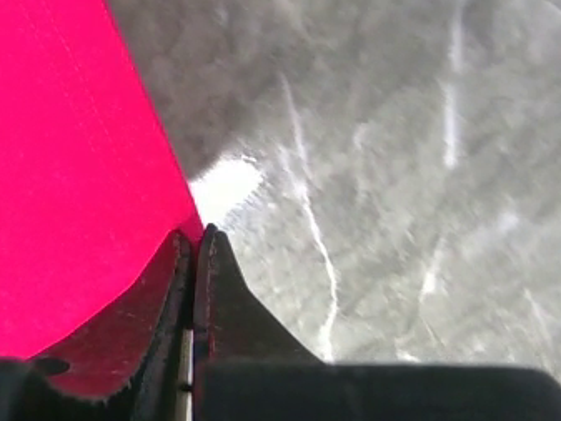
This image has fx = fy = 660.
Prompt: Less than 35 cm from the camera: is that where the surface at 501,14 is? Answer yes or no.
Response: Yes.

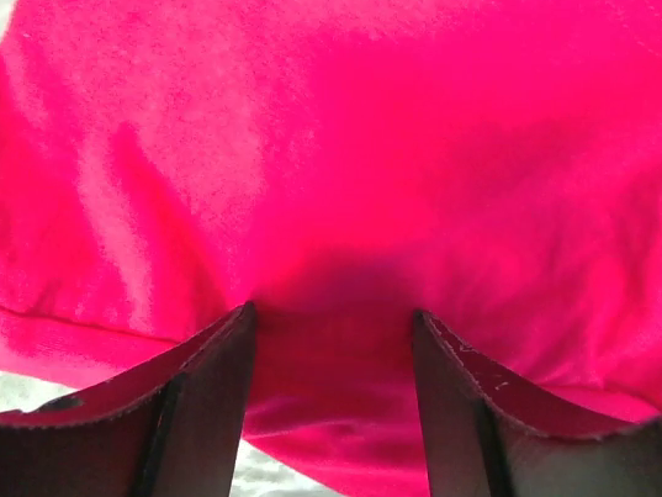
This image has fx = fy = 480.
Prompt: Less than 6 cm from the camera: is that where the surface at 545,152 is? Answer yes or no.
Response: No.

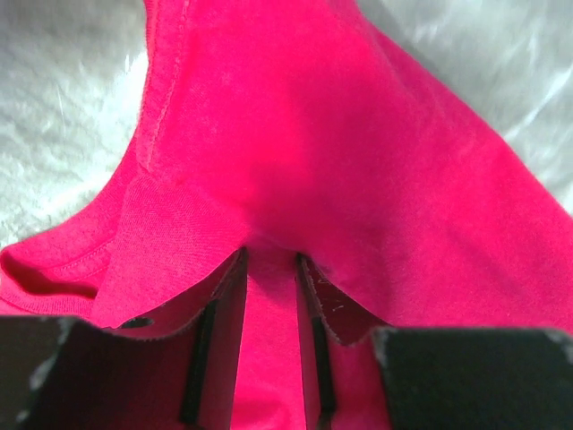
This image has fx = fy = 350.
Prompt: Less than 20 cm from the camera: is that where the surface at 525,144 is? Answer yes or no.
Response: Yes.

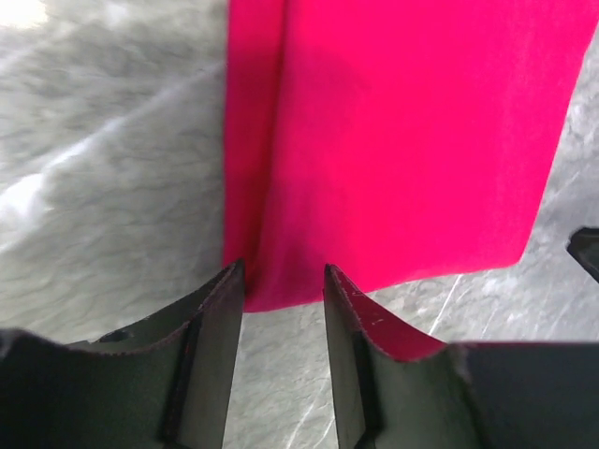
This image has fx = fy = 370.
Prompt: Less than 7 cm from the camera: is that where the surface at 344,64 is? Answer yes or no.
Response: No.

